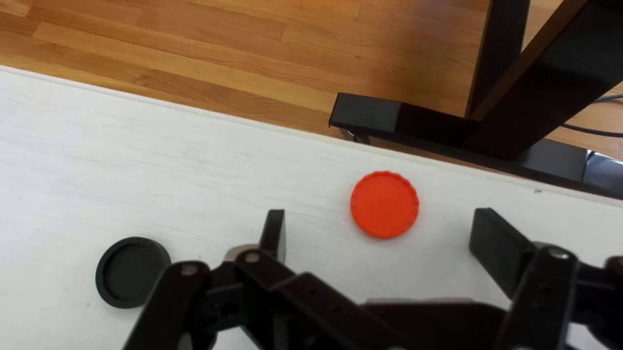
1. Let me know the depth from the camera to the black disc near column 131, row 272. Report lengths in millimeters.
~160 mm
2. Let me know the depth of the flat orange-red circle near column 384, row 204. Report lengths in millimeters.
~166 mm
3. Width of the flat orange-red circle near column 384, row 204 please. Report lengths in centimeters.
~3.2 cm
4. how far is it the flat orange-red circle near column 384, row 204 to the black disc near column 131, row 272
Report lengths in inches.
~4.7 in
